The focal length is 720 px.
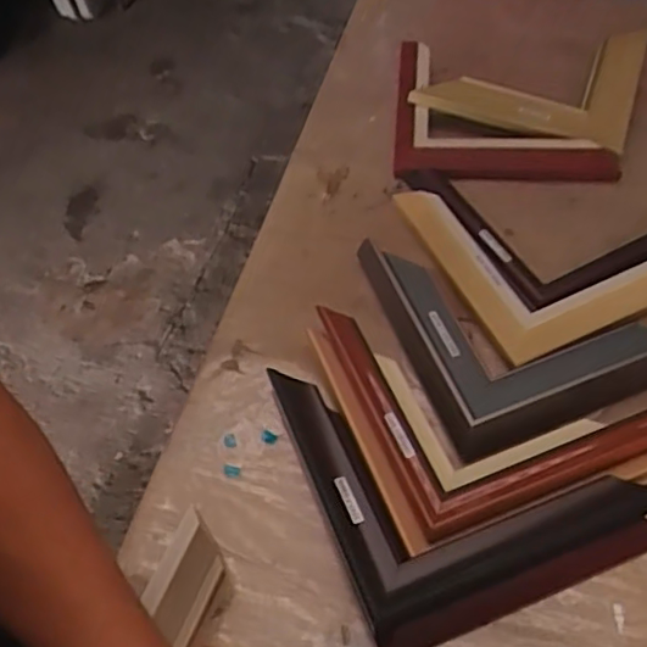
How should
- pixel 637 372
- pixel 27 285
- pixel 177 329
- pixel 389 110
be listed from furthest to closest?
pixel 27 285 > pixel 177 329 > pixel 389 110 > pixel 637 372

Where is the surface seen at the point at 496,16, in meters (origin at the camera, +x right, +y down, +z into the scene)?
(0.194, -0.345, 0.807)

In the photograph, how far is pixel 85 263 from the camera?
1782mm

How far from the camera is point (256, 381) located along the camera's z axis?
1.829ft

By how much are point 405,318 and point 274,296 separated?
12.3 centimetres

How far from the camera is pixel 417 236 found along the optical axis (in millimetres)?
606

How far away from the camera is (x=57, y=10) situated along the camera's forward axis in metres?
2.563

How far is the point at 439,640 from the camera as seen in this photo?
17.04 inches

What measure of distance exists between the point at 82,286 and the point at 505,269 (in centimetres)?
137.5

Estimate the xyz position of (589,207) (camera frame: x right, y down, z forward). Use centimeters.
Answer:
(23.3, -10.2, 62.8)

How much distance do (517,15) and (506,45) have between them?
32mm

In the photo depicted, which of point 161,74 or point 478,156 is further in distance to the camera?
point 161,74

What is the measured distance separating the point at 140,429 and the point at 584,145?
3.629ft

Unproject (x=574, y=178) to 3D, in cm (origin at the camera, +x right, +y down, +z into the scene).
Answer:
(22.4, -12.9, 63.7)

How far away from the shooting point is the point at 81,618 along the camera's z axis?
30.9 centimetres

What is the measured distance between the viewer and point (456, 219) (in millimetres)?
604

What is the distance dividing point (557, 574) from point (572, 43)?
0.579m

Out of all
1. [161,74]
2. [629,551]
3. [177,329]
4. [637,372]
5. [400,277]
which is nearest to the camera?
[629,551]

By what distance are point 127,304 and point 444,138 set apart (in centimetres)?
117.3

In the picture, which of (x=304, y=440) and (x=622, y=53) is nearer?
(x=304, y=440)

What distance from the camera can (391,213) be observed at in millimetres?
639

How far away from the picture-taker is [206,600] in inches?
17.43

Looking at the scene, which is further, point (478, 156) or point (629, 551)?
point (478, 156)
